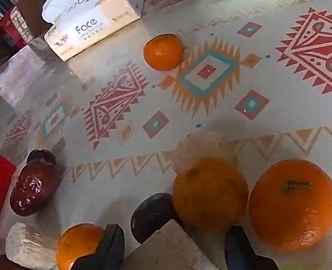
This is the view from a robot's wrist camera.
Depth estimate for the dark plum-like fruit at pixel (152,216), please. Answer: The depth is 12.9 centimetres.
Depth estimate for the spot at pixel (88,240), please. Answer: The depth is 13.9 centimetres.
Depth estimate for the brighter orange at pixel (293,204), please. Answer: The depth is 9.2 centimetres.
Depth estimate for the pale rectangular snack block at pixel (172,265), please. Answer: The depth is 9.8 centimetres.
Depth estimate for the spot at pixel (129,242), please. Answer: The depth is 15.6 centimetres.
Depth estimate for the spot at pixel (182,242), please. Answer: The depth is 10.1 centimetres.
